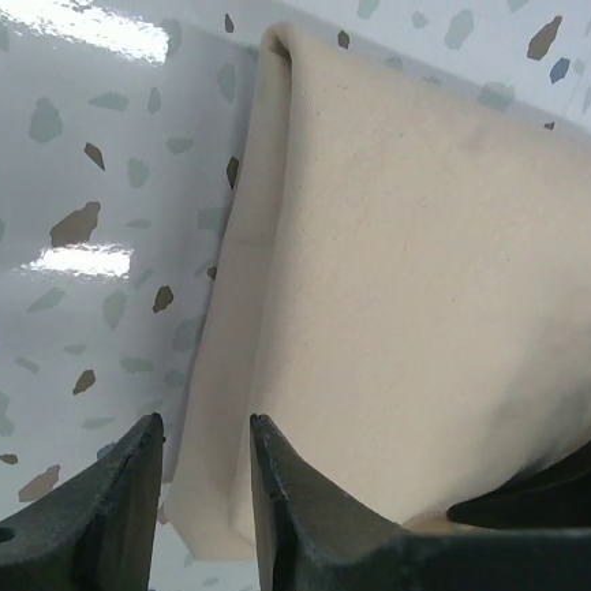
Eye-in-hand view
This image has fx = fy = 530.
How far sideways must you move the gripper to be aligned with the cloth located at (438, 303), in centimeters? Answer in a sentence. Measured left/right from the fingertips, the cloth located at (438, 303) sits 8.9 cm to the right.
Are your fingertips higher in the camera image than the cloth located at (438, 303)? No.
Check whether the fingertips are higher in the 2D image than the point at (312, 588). Yes.
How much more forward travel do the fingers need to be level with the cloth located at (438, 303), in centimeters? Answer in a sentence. Ignoring sideways offset, the cloth located at (438, 303) is ahead of the fingertips along the gripper's pointing direction by 6.8 cm.
